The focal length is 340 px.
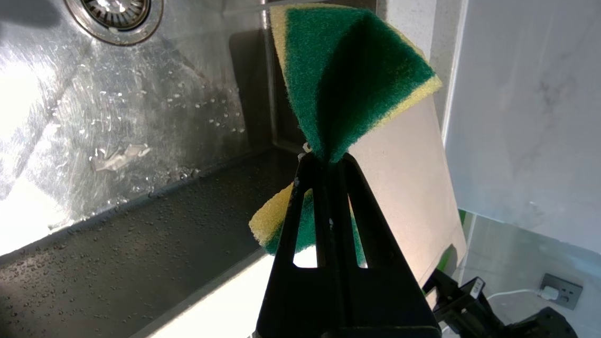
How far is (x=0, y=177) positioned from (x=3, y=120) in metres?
0.061

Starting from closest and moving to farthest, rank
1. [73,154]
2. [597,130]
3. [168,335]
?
[168,335] < [73,154] < [597,130]

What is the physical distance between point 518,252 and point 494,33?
0.738 meters

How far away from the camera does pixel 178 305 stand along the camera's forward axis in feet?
1.085

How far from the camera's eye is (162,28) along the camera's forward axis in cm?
45.7

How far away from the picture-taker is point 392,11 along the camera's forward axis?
454mm

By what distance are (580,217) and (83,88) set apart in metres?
0.723

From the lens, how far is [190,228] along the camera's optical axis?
1.418 ft

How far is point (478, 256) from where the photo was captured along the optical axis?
1.076 meters

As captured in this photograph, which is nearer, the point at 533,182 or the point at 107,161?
the point at 107,161

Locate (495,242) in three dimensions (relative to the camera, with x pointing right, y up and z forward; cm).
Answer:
(58.5, -22.1, 103.1)

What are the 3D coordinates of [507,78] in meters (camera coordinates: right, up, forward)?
(0.318, 0.138, 0.532)

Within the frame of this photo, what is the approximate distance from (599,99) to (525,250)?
0.652 meters

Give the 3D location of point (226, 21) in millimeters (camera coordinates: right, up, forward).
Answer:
(-110, 219, 518)

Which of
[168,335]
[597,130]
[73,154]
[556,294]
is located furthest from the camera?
[556,294]

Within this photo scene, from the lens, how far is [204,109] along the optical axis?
1.731 ft

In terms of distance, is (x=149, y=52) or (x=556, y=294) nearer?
(x=149, y=52)

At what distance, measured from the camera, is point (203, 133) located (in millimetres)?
535

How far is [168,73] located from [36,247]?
0.269m

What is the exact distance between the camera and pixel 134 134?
457 millimetres

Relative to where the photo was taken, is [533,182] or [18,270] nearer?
[18,270]

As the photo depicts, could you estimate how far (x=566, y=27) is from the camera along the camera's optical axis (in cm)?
46.9

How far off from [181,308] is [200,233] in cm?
11.3
